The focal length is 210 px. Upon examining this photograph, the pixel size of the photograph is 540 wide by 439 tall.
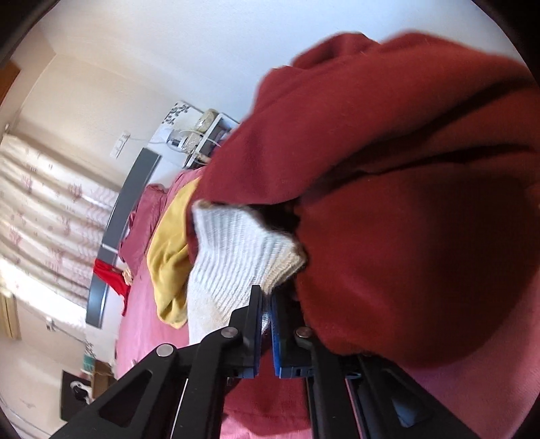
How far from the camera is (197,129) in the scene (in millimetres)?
1338

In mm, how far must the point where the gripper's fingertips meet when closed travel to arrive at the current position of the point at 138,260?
1532

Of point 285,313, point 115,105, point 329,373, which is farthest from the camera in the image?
point 115,105

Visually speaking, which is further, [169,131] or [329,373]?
[169,131]

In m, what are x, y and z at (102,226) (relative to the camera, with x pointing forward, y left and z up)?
(1.301, 1.334, 0.058)

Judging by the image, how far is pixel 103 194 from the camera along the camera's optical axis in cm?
125.2

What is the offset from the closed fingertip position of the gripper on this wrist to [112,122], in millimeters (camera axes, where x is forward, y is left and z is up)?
(1011, 1239, 940)

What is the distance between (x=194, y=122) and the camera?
4.500ft

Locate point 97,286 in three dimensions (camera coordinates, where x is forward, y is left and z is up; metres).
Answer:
(1.371, 1.533, -0.487)

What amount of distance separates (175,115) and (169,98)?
0.22 metres

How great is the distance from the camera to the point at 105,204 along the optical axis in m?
1.28

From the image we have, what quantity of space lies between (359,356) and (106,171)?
182.9 cm

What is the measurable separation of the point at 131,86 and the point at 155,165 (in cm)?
77.8

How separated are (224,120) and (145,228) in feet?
3.23

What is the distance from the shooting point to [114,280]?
4.466ft

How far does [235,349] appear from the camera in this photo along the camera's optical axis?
7.3 centimetres

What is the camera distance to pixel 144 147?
1.32 meters

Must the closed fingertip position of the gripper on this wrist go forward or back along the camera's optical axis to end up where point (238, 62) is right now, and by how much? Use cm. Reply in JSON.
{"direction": "forward", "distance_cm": 72.0}

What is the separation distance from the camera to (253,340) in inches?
2.94

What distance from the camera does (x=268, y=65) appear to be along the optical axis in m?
0.80

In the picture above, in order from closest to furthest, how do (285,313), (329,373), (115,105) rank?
(329,373) < (285,313) < (115,105)

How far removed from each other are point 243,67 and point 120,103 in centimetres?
109.1

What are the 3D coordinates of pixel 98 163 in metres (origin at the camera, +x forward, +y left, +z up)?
(1.180, 1.332, 0.561)

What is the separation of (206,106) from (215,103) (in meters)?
0.10

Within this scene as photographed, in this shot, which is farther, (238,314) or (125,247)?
(125,247)

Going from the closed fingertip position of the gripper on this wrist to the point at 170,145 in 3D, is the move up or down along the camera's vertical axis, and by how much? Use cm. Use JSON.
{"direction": "up", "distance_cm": 73.0}

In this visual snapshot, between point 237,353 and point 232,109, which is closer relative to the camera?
point 237,353
